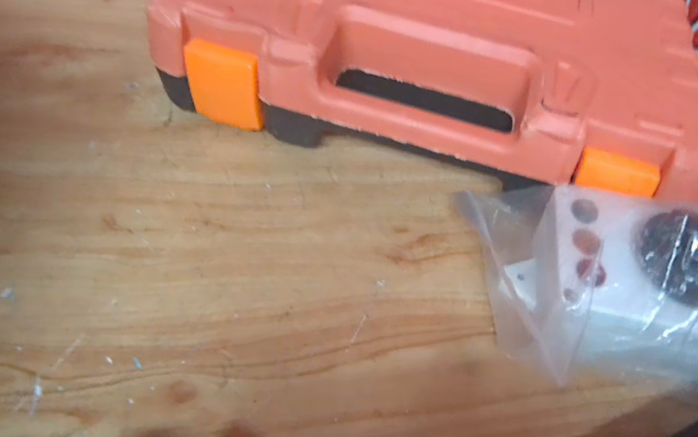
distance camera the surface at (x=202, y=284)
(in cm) about 24 centimetres
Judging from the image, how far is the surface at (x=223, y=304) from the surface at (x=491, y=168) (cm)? about 13 centimetres
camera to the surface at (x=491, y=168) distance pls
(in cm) about 25 centimetres
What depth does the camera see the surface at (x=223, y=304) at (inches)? about 9 inches
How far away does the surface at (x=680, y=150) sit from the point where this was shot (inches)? about 8 inches
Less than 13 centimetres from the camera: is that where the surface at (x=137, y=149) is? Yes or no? no
